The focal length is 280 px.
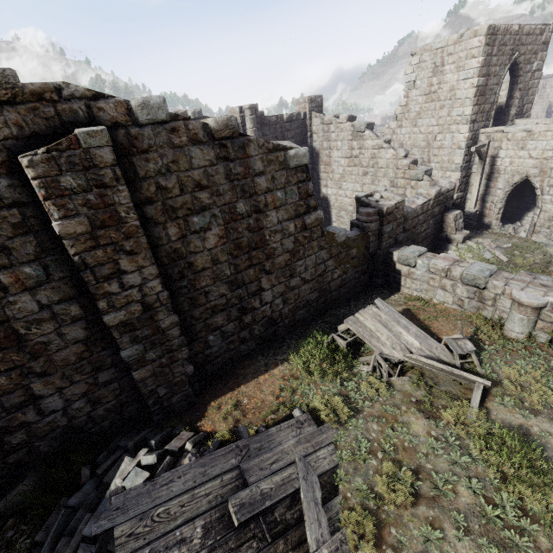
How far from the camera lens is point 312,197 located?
841 centimetres

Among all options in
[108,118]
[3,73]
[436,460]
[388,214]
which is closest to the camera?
[3,73]

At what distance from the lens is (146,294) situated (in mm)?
6008

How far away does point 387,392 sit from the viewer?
6.97m

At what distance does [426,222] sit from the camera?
507 inches

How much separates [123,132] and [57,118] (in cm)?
97

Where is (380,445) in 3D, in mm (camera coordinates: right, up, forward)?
(2212, -3589, 5875)

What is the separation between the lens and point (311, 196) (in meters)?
8.38

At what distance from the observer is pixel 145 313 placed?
614 centimetres

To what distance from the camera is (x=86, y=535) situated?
183 inches

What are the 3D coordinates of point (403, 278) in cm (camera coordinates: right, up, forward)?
(500, -9, 1091)

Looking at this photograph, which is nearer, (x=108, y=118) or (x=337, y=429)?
(x=108, y=118)

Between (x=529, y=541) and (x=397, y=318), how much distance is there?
5010mm

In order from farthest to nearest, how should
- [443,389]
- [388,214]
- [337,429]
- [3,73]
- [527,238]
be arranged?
[527,238] > [388,214] > [443,389] > [337,429] > [3,73]

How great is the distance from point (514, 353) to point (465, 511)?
4.67m

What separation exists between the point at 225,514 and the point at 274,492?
0.87 m

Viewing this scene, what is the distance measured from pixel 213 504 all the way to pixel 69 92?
23.4ft

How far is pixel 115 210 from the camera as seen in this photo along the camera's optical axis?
516cm

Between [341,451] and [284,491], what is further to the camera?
[341,451]

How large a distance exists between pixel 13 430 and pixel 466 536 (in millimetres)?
8682

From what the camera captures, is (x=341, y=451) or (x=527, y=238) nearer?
(x=341, y=451)

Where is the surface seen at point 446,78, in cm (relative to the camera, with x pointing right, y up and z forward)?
(939, 1097, 1530)

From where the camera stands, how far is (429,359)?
7.53 m
